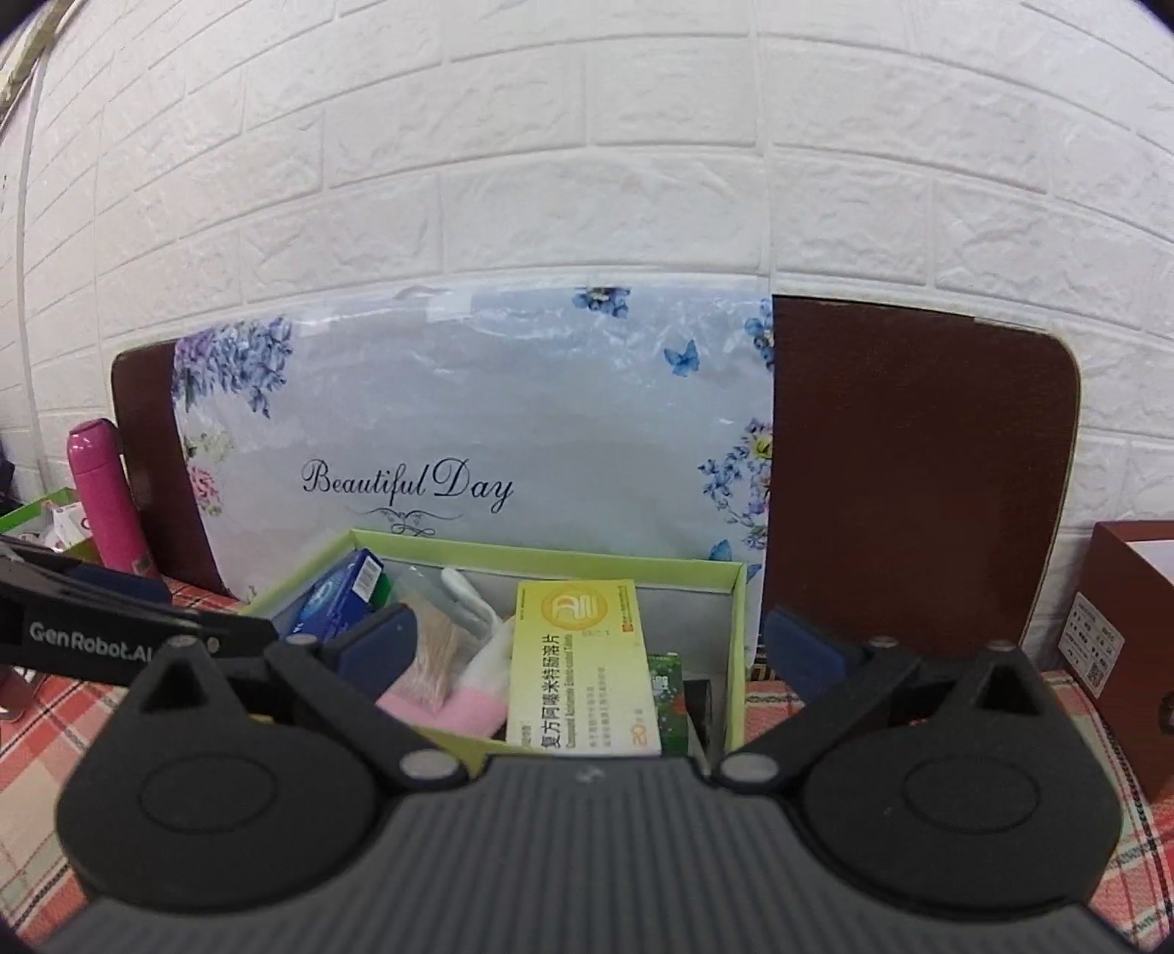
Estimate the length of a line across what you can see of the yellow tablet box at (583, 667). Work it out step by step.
True size ≈ 6.5 cm
Opposite edges: (511, 667), (647, 667)
Apparent size = 647 − 511 = 136 px
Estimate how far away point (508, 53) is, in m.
0.27
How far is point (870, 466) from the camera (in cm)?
28.1
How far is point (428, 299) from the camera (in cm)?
31.5
